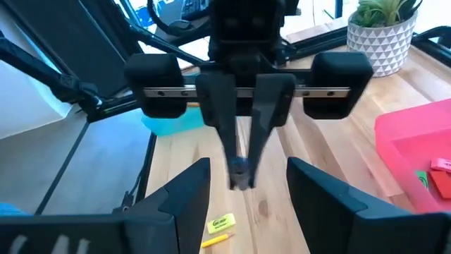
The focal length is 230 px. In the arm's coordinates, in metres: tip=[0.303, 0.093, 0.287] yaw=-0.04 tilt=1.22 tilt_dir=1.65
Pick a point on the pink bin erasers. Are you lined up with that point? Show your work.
Pink bin erasers: pixel (440, 166)
Spot straight below the gripper: below the picture
Offset right in the picture ≈ 0.248 m
Offset up in the picture ≈ 0.161 m
Picture right, in the arm's axes = (cos(yaw), sin(yaw)) = (cos(-0.04), sin(-0.04)) = (0.999, -0.040)
Picture up, in the arm's axes = (-sin(yaw), cos(yaw)) = (0.040, 0.999)
Move = offset right · picture right + offset up · picture up = 0.248 · (0.999, -0.040) + 0.161 · (0.040, 0.999) = (0.254, 0.151) m
Goal = tip + move = (0.303, 0.093) + (0.254, 0.151) = (0.557, 0.244) m
Distance to move = √(0.254² + 0.151²) = 0.295 m
Lined up (within 0.02 m)? 0.295 ≥ 0.02, so no
